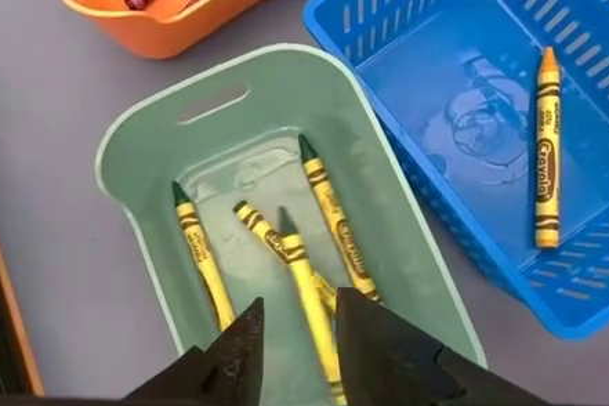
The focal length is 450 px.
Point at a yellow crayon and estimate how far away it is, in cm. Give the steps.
Location: (548, 73)
Edges: (547, 47), (547, 247)
Apparent size = 247 - 47 = 200 px
True size ≈ 9.2 cm
Distance from the camera = focal length × true size / apparent size = 450 × 9.2 / 200 = 20.7 cm
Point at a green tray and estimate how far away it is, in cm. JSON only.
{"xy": [207, 136], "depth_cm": 20.5}
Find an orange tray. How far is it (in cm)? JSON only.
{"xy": [162, 31], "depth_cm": 19.8}
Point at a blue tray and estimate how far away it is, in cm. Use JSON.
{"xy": [441, 39], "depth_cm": 21.6}
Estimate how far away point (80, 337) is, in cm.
22.7
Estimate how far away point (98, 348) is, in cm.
22.5
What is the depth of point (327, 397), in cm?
20.6
